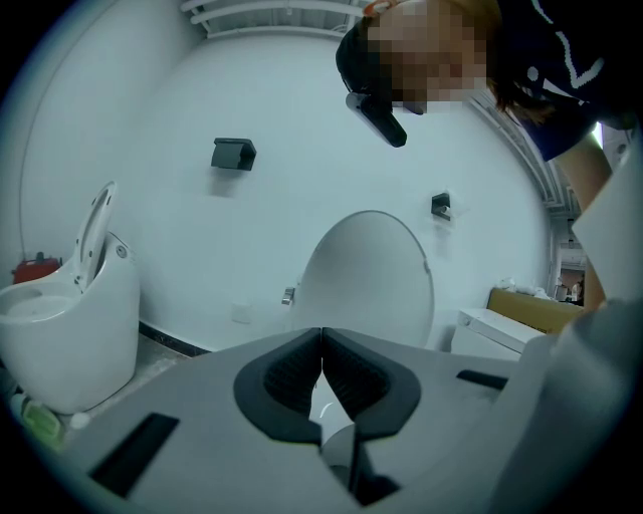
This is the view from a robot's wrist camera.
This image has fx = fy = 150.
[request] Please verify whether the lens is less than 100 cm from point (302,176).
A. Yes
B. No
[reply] A
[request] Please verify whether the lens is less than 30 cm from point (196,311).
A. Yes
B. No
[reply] B
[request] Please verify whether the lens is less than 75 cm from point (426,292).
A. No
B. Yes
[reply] B
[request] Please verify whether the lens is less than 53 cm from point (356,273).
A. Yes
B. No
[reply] A
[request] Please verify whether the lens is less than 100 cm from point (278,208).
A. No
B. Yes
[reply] B
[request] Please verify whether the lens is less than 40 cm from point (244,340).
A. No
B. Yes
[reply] A
